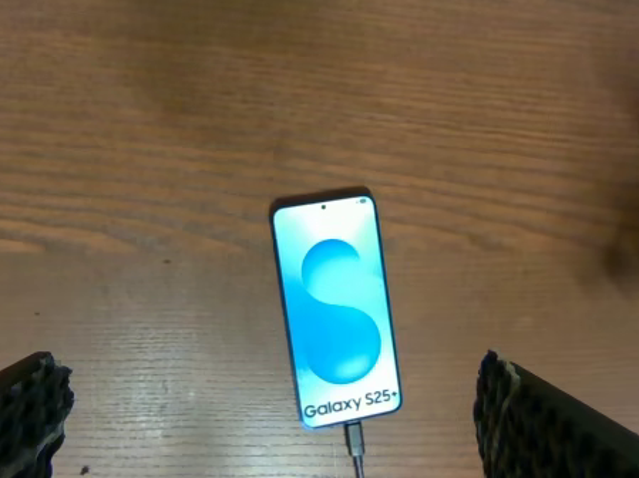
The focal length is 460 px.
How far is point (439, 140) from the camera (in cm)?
34.1
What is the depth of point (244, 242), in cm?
31.9
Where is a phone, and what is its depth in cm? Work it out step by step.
Location: (335, 298)
Edge pixels: (320, 192), (352, 420)
Size in pixels = √((352 - 320)² + (420 - 192)²) = 230 px
Actual size ≈ 16.2 cm
Depth = focal length · actual size / size in pixels = 460 · 16.2 / 230 = 32.4 cm
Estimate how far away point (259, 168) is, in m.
0.321
